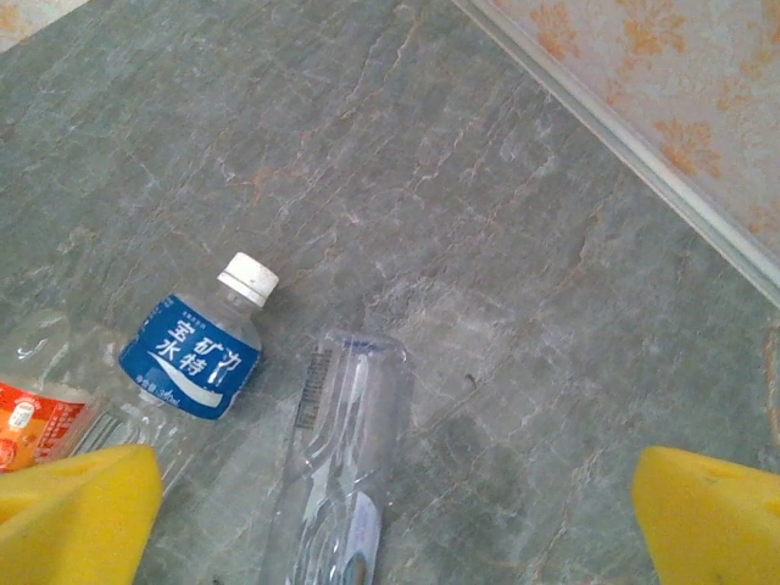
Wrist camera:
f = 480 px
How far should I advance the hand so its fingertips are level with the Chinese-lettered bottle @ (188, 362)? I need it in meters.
0.137
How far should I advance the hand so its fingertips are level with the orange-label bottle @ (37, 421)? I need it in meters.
0.130
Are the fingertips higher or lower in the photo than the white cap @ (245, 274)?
lower
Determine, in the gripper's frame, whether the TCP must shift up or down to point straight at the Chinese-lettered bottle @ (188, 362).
down
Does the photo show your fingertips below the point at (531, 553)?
no
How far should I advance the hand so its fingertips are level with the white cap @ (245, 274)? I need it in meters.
0.181
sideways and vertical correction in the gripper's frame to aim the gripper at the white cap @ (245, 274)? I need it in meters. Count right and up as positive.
(-0.086, -0.040)
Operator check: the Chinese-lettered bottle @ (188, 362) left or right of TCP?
left
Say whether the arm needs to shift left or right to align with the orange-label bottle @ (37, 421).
left
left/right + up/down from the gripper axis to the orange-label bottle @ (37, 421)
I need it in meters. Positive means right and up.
(-0.194, -0.104)
